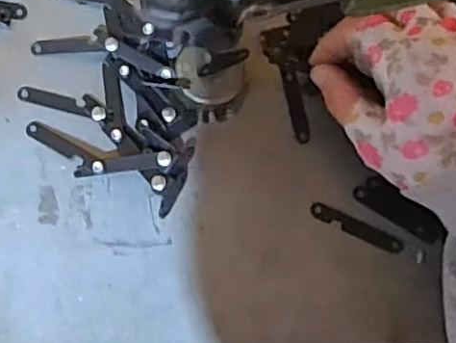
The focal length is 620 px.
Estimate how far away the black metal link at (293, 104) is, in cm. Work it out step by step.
Edges: (289, 64), (303, 145)
Real size: about 4.8 cm
Size in the image = sqrt((303 - 289)^2 + (145 - 64)^2) = 82 px
Distance = focal length * real size / size in the image = 620 * 4.8 / 82 = 36.3 cm
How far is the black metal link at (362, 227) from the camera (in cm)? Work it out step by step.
Edges: (309, 207), (403, 250)
Real size: about 5.7 cm
Size in the image = sqrt((403 - 309)^2 + (250 - 207)^2) = 103 px
Distance = focal length * real size / size in the image = 620 * 5.7 / 103 = 34.3 cm
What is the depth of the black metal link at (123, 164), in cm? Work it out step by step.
Edges: (74, 173), (172, 163)
Real size: about 5.4 cm
Size in the image = sqrt((172 - 74)^2 + (173 - 163)^2) = 99 px
Distance = focal length * real size / size in the image = 620 * 5.4 / 99 = 33.8 cm
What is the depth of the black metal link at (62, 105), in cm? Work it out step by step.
Edges: (18, 89), (107, 114)
Real size: about 5.3 cm
Size in the image = sqrt((107 - 18)^2 + (114 - 89)^2) = 92 px
Distance = focal length * real size / size in the image = 620 * 5.3 / 92 = 35.7 cm
